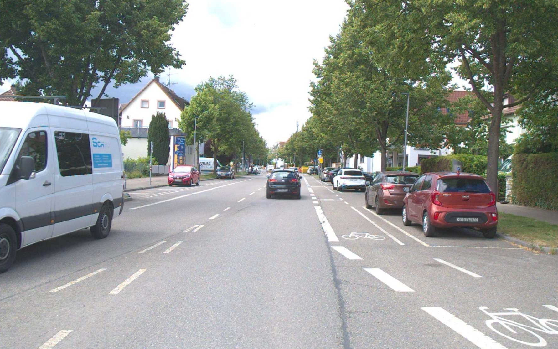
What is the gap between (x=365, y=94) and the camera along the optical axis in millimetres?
35327

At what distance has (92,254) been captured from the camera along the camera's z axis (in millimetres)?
9005

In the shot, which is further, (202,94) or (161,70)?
(202,94)

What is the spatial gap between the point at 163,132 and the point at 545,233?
1852 inches

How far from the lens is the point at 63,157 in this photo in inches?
351

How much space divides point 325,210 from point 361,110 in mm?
13534

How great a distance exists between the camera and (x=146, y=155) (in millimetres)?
59531

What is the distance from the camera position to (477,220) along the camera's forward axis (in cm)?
1109

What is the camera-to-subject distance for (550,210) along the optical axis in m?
18.3

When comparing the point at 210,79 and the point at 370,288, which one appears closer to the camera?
the point at 370,288

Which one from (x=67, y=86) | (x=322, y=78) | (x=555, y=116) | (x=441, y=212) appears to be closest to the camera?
(x=441, y=212)

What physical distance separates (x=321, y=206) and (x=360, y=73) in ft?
48.9

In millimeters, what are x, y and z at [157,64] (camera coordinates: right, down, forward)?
(-4966, -4279, 20525)

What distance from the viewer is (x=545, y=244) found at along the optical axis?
10355mm

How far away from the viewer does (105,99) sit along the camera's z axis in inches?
897

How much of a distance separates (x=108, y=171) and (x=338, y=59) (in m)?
26.4

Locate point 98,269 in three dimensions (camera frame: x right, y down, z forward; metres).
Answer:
(-2.78, 1.40, 7.80)

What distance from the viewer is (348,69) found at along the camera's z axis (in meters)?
33.1

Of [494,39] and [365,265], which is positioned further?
[494,39]

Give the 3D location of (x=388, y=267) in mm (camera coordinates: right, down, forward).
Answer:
(1755, 1410, 8105)

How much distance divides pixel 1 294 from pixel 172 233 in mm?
5914

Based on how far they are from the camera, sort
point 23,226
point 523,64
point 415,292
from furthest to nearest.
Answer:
point 523,64 > point 23,226 > point 415,292

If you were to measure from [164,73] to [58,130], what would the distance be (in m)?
14.0
